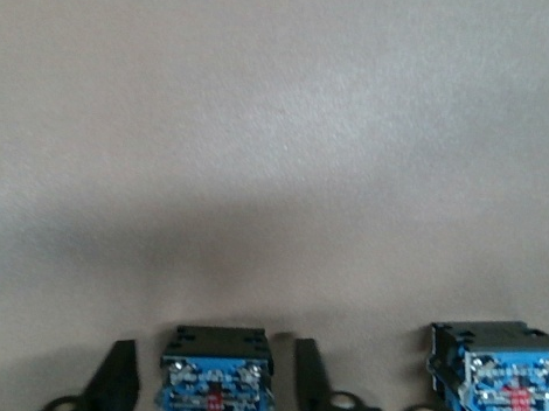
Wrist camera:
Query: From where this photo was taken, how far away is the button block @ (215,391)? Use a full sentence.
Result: Judging by eye, the button block @ (215,391) is 5.3 inches from the camera.
